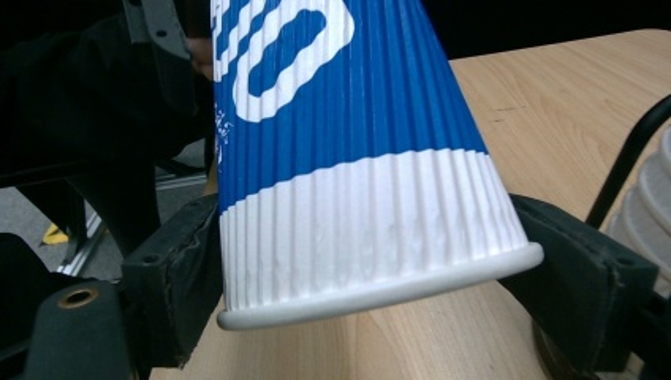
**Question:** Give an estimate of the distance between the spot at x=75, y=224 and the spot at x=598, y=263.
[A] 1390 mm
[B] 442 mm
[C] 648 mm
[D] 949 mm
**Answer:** [A] 1390 mm

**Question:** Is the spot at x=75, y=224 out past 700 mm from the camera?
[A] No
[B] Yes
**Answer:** [B] Yes

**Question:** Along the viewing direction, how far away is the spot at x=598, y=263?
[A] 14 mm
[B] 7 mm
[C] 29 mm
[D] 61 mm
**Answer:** [D] 61 mm

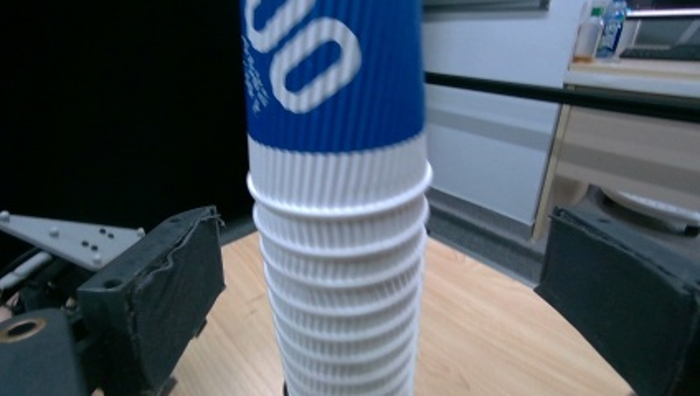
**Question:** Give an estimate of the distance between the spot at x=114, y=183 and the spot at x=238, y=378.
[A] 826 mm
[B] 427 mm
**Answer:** [A] 826 mm

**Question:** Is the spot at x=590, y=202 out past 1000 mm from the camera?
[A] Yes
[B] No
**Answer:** [A] Yes

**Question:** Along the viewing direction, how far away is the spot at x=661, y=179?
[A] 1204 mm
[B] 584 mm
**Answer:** [A] 1204 mm

